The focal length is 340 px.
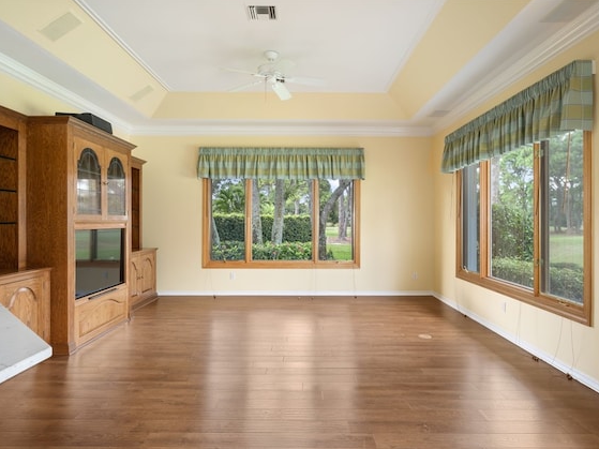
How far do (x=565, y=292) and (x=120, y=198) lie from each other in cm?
467

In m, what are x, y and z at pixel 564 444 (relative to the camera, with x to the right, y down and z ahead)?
(1.50, 1.24, 1.90)

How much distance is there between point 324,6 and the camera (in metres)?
2.99

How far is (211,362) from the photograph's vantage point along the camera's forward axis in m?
3.03

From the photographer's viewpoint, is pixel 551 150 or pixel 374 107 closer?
pixel 551 150

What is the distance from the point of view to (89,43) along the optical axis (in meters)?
3.39

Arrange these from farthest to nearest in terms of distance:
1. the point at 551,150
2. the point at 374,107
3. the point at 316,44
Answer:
the point at 374,107, the point at 316,44, the point at 551,150

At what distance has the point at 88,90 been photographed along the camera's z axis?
407 cm

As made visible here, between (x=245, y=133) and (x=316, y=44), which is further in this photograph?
(x=245, y=133)

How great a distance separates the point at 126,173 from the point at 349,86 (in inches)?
123

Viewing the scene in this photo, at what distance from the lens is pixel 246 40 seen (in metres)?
3.52

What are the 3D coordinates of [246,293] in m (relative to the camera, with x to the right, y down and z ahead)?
(-0.86, 1.13, 5.67)

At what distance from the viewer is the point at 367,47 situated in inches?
144

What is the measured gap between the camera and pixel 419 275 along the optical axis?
563cm

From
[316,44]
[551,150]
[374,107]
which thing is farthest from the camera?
[374,107]

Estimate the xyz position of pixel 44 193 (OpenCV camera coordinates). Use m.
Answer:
(-2.40, -0.29, 3.27)

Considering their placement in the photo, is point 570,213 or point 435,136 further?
point 435,136

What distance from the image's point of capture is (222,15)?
313cm

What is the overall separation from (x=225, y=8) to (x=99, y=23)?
1.24 metres

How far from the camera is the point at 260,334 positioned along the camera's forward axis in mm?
3742

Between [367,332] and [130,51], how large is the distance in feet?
13.3

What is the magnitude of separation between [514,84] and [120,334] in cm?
489

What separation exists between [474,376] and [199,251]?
170 inches
